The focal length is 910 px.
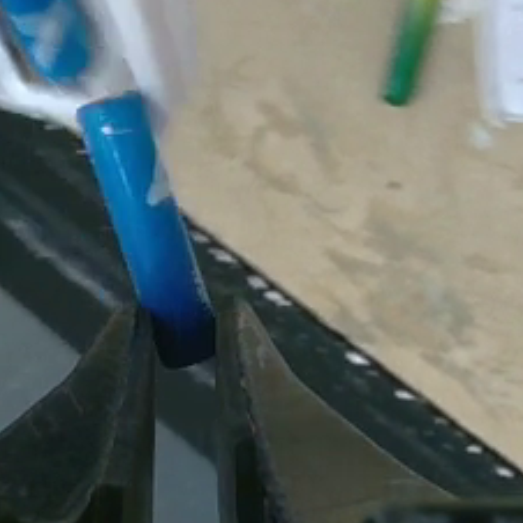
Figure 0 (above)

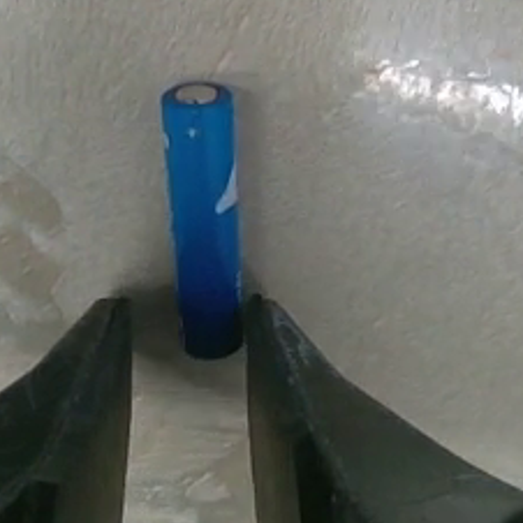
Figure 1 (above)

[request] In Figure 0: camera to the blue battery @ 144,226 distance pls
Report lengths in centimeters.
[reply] 13
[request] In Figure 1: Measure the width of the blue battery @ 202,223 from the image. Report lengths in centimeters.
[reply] 1
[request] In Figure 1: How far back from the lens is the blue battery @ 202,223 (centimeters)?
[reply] 13
